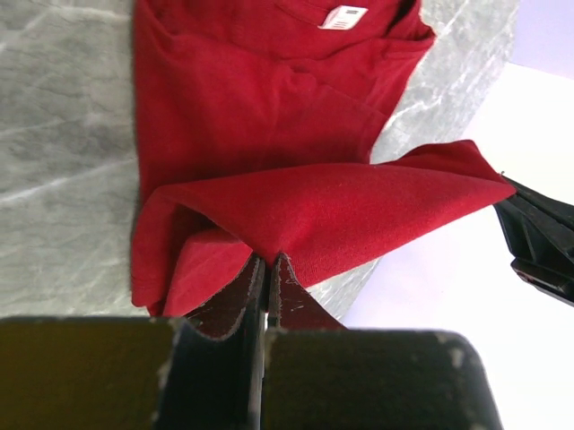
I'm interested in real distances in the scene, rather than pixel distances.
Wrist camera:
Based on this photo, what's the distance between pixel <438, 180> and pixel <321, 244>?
About 0.098 metres, straight-line.
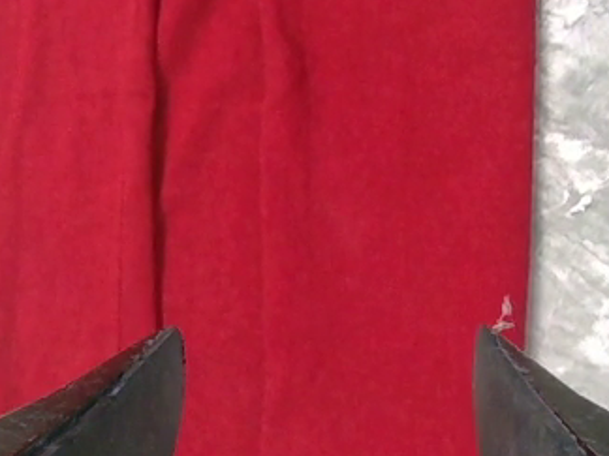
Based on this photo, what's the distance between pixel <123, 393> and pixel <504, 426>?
About 0.059 metres, straight-line.
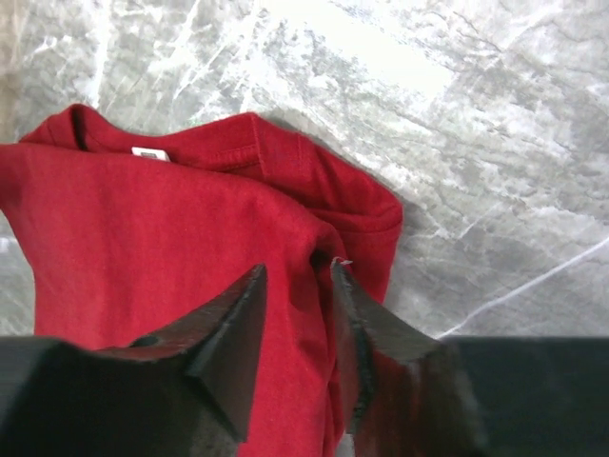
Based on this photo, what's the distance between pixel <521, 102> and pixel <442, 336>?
About 0.103 metres, straight-line.
